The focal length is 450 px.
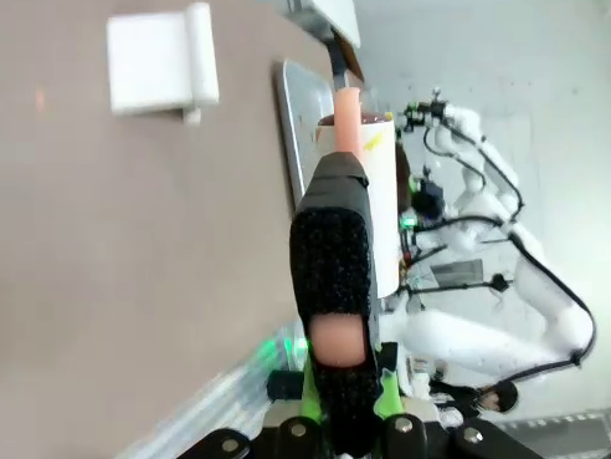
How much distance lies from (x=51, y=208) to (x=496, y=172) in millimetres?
2103

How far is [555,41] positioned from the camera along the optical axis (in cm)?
343.8

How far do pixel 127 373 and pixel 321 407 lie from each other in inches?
13.87

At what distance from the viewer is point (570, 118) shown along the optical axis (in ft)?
11.45

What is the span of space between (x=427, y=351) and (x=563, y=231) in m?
3.37

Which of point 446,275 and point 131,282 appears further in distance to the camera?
point 446,275

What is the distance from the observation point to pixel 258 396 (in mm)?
934

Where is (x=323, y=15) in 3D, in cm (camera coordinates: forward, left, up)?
(126.3, -5.3, 64.6)

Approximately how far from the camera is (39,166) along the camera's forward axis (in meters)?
0.33

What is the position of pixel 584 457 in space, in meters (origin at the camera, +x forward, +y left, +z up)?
(3.220, -2.557, -2.102)

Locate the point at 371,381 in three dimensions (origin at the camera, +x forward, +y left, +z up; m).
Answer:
(0.108, -0.017, -0.038)

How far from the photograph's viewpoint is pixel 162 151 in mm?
496

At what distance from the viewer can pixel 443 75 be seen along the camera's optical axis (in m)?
3.87

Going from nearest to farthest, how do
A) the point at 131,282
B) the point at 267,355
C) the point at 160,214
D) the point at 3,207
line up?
the point at 3,207 < the point at 131,282 < the point at 160,214 < the point at 267,355

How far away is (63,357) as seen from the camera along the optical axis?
0.33 metres

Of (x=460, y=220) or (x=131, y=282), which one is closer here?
(x=131, y=282)

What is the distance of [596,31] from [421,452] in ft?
14.92

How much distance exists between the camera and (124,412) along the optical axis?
387mm

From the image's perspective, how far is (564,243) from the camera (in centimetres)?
364.1

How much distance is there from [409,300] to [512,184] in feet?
3.42

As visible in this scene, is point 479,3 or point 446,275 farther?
point 479,3

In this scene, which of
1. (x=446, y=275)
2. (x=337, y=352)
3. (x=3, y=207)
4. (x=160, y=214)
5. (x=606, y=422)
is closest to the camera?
(x=337, y=352)

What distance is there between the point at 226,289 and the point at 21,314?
0.32m
